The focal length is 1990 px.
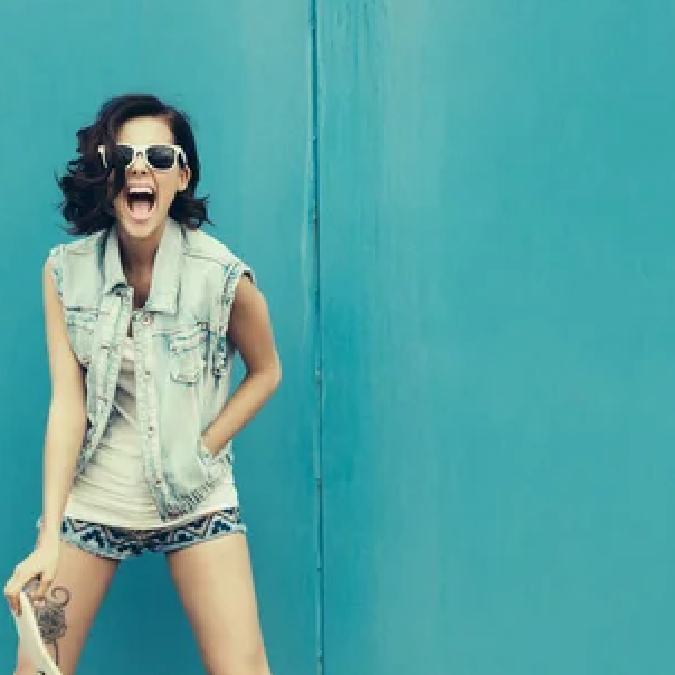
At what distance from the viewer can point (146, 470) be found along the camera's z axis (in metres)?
4.32

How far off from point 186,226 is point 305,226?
50 centimetres

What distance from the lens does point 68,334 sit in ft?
14.5

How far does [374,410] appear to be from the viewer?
16.0 ft

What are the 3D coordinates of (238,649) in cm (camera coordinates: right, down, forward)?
(-22, 69, 442)

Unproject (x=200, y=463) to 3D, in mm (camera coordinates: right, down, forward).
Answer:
(-300, 276, 4347)

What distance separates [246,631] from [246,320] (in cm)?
69

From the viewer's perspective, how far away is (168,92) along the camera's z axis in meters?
4.86

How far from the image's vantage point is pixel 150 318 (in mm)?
4363

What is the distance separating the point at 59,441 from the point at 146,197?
563mm

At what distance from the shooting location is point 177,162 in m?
4.32

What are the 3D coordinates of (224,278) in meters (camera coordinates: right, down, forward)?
(-0.25, -0.13, 4.40)

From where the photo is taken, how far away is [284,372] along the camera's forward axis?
4.87 metres

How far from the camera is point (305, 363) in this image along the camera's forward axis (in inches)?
192

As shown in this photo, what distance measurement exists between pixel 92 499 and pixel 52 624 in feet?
0.94

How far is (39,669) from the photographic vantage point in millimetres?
4156

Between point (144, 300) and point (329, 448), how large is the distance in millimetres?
714
